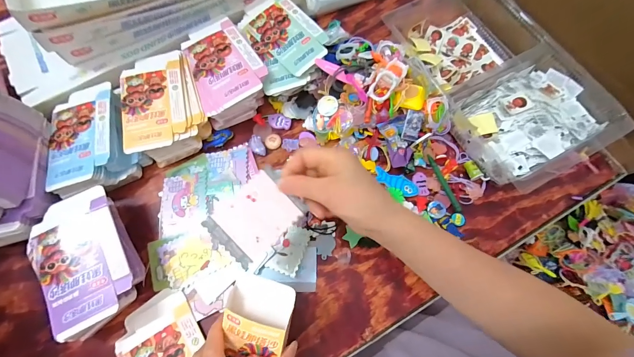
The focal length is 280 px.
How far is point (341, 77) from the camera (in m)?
0.408
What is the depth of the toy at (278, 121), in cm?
43.8
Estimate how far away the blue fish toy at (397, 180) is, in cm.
40.3
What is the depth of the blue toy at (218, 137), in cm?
42.3
